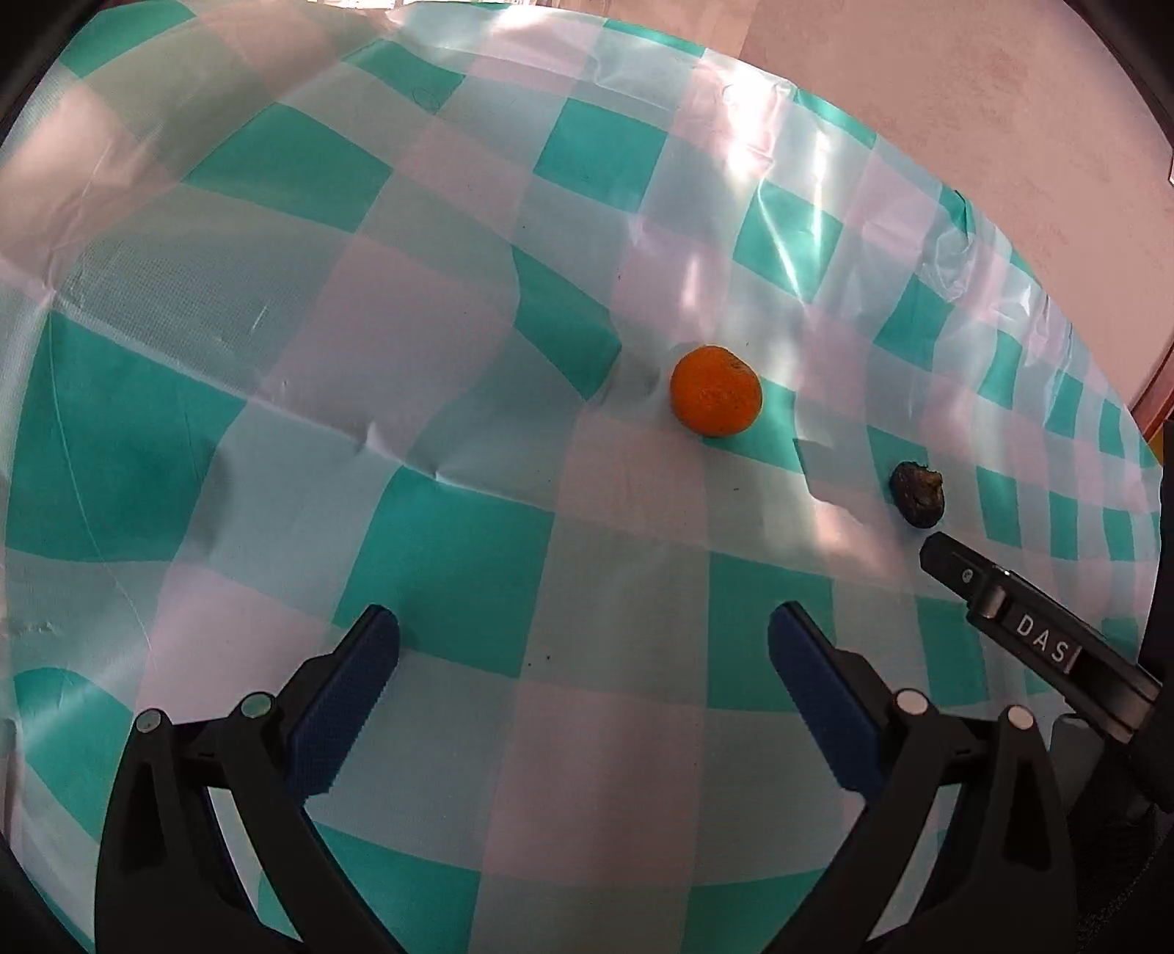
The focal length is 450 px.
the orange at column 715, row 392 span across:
41 mm.
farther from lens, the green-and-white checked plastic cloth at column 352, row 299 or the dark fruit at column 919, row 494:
The dark fruit.
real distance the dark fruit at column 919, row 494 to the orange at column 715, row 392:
129 mm.
